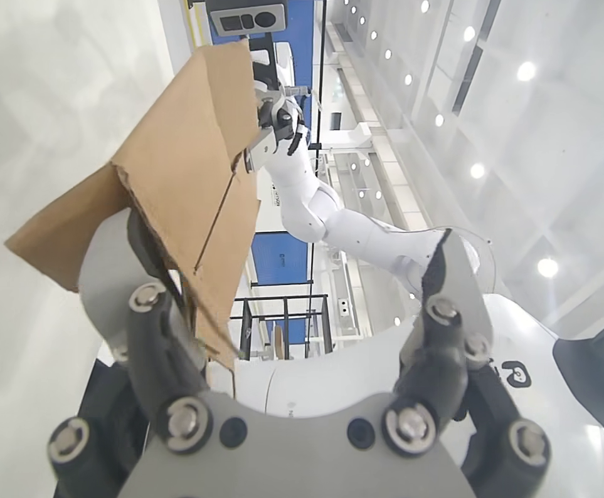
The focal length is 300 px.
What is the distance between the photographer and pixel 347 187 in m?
6.438

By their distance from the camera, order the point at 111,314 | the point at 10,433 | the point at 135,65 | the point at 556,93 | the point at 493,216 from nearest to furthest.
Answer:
the point at 111,314 → the point at 10,433 → the point at 135,65 → the point at 556,93 → the point at 493,216

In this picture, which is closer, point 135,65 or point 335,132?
point 135,65

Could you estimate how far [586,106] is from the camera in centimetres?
319.5

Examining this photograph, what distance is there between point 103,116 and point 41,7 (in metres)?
0.116

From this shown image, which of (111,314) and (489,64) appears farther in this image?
(489,64)

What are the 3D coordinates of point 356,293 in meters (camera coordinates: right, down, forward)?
(0.989, 0.802, 5.538)

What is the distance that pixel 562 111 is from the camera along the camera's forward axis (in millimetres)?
3450

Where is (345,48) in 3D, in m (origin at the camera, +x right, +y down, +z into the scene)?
(1.078, -4.963, 6.944)

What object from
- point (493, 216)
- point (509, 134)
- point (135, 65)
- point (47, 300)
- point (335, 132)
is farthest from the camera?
point (335, 132)

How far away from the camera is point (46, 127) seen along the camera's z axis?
235 millimetres

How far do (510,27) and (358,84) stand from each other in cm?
350.0

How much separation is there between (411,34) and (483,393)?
7.172 metres

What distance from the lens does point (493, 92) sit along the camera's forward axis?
425.8 centimetres

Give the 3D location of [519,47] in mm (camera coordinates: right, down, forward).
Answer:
(3008, -2753, 3729)

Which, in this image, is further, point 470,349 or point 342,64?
point 342,64

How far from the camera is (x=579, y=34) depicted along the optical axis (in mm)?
3040

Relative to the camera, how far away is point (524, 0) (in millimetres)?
3495

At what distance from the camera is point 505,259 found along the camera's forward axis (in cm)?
460.5

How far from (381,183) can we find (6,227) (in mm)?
6580

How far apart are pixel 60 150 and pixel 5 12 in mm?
110

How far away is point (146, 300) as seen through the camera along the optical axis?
0.259 ft

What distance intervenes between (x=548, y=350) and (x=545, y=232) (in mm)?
4657
